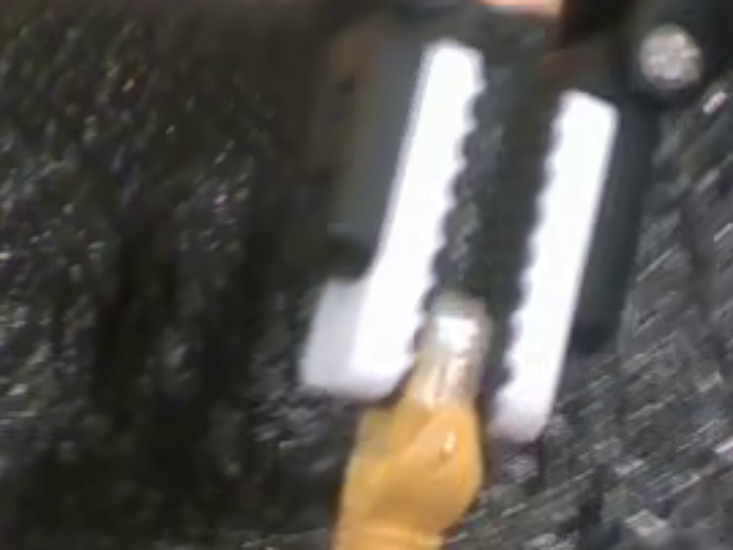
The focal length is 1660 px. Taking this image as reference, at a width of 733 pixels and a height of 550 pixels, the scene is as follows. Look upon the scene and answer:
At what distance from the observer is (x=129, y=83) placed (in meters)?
0.505

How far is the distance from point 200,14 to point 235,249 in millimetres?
75

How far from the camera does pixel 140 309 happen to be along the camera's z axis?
486 mm

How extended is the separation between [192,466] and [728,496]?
6.44 inches

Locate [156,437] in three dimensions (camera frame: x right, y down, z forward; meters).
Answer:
(-0.061, 0.047, 0.476)

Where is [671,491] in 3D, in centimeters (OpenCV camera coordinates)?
(9.3, 6.6, 50.1)

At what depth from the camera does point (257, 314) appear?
0.492 metres

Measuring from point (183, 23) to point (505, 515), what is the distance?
0.588ft

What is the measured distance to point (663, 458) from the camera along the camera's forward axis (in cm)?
50.3

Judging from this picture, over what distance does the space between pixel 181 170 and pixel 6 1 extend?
0.073m

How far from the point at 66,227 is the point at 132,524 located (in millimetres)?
90

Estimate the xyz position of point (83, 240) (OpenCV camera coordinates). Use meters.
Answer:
(-0.083, -0.010, 0.489)

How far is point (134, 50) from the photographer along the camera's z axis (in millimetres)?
509

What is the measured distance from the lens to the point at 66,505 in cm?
46.6

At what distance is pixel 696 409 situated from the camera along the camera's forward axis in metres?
0.509

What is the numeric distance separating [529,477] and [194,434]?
0.332 feet

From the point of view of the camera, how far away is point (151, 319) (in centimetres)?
48.6

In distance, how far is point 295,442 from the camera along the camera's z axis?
48.3 cm
